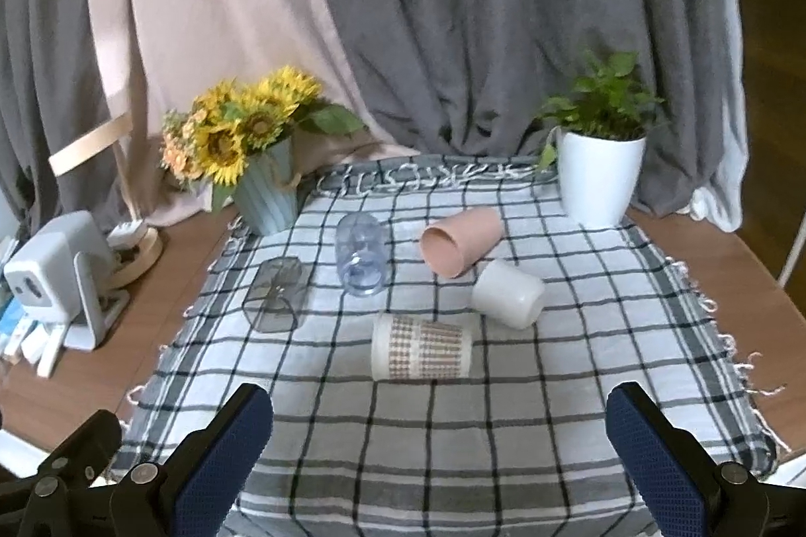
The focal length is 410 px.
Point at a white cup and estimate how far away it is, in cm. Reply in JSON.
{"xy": [509, 293], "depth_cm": 42.9}
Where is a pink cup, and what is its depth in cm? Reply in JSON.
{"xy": [462, 240], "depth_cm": 50.2}
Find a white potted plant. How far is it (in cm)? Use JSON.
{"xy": [601, 153], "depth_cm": 51.6}
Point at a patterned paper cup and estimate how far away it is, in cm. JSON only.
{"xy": [420, 348], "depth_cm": 37.6}
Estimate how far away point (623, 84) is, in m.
0.460
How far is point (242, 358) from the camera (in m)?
0.445
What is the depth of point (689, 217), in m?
0.624
